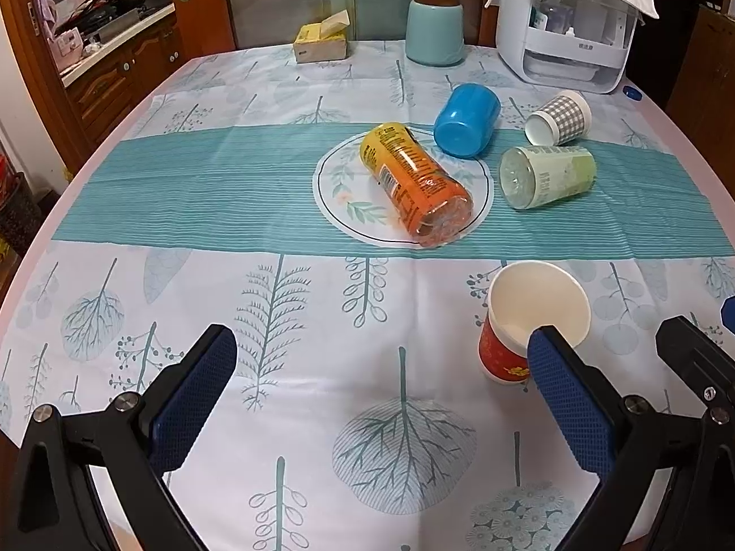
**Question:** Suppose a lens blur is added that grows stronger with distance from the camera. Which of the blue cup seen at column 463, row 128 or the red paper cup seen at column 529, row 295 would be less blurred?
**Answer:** the red paper cup

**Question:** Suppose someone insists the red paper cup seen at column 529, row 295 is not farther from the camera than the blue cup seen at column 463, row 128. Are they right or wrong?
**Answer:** right

